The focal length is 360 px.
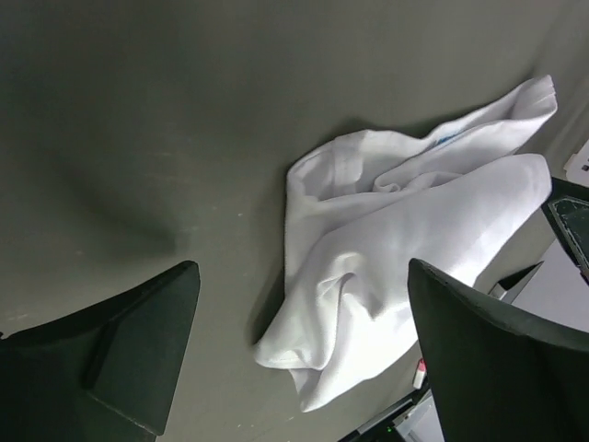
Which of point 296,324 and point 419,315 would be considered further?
point 296,324

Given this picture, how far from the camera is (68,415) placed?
0.069 meters

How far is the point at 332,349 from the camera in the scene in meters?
0.211

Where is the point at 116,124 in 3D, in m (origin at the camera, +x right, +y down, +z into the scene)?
(-0.057, -0.030, 0.112)

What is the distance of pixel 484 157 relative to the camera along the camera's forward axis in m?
0.248

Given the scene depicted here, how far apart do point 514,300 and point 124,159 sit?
0.867m

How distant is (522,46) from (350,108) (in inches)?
5.52

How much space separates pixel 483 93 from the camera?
0.227 m

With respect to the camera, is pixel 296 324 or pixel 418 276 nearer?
pixel 418 276

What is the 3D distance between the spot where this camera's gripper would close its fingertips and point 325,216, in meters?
0.037

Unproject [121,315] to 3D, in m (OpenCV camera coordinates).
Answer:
(-0.044, 0.023, 0.088)

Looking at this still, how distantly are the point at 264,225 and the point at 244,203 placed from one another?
2.1 centimetres

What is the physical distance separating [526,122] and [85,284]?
0.879 ft

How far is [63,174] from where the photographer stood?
111 mm

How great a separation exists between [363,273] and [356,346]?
0.077 meters

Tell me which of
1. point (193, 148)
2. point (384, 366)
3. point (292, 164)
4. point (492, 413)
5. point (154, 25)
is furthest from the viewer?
point (384, 366)

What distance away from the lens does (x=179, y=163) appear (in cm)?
13.3

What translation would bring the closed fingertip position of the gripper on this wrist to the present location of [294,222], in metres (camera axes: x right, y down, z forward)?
(-0.004, -0.019, 0.029)

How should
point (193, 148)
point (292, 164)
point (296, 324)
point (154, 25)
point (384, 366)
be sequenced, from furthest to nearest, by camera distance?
point (384, 366) > point (296, 324) > point (292, 164) > point (193, 148) > point (154, 25)

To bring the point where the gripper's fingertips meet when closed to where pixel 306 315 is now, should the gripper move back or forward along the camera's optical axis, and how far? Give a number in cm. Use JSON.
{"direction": "forward", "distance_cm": 5.0}

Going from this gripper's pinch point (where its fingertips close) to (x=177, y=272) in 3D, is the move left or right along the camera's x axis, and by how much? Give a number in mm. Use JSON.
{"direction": "left", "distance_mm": 44}

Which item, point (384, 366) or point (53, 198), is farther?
point (384, 366)

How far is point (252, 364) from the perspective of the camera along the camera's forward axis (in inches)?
10.03

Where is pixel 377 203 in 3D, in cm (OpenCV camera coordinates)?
(4.0, -0.9, 18.4)

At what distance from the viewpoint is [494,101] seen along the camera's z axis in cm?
24.1

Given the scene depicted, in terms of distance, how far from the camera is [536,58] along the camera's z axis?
0.241 metres

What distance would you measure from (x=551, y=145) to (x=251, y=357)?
0.349 metres
